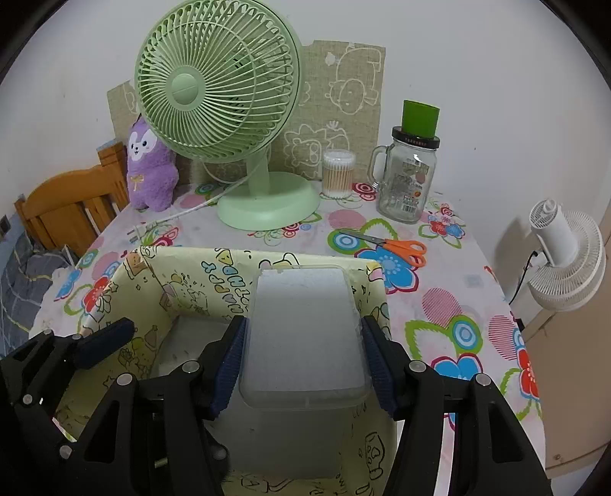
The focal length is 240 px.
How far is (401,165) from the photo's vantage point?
293 millimetres

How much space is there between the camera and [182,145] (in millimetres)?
228

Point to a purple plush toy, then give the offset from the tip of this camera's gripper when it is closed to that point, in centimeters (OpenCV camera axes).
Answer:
(151, 171), offset (-28.4, -20.4, 21.8)

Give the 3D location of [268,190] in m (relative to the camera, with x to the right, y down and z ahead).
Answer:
(-0.057, -0.115, 0.367)

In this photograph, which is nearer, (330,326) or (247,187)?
(330,326)

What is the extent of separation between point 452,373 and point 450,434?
63 mm

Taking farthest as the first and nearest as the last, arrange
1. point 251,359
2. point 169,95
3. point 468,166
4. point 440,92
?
point 468,166 > point 440,92 > point 169,95 > point 251,359

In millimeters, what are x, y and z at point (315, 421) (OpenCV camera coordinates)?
(9, 126, 154)

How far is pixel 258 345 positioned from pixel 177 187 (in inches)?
19.63

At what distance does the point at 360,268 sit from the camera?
15.1 centimetres

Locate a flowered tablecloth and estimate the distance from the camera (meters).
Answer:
[458, 289], 0.250 meters

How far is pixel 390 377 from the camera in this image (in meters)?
0.069

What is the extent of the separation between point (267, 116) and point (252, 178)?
0.496 feet

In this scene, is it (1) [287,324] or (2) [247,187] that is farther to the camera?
(2) [247,187]

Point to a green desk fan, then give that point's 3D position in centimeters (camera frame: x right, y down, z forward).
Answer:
[214,91], at (-8.4, -16.2, 16.8)

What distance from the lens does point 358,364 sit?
9.4cm

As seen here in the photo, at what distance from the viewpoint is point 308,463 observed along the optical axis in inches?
5.07

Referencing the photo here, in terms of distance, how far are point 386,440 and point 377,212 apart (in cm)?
34.5

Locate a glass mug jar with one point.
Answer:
[408,183]

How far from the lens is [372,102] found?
34.3 centimetres

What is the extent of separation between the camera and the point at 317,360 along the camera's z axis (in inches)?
3.77
